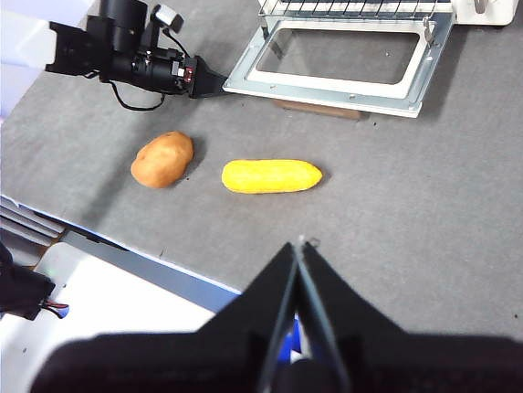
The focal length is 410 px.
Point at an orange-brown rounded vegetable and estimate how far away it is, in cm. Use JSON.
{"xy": [161, 162], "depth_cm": 57.0}
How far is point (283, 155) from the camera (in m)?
0.563
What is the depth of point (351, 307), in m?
0.089
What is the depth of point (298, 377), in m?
0.081
